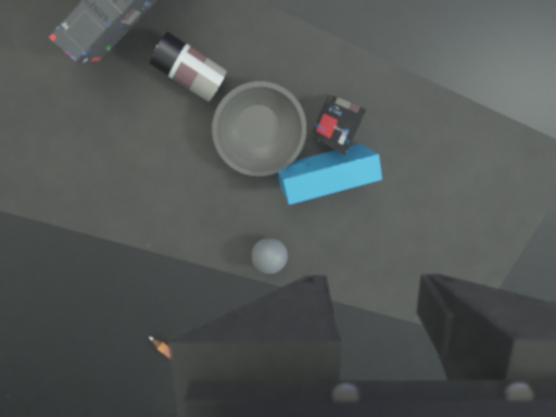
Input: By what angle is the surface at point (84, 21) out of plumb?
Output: 90°
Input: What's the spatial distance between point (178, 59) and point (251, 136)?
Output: 10.4 centimetres
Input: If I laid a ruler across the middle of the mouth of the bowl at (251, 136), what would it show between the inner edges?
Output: 8.3 centimetres
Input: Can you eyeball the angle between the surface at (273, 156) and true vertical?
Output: 46°
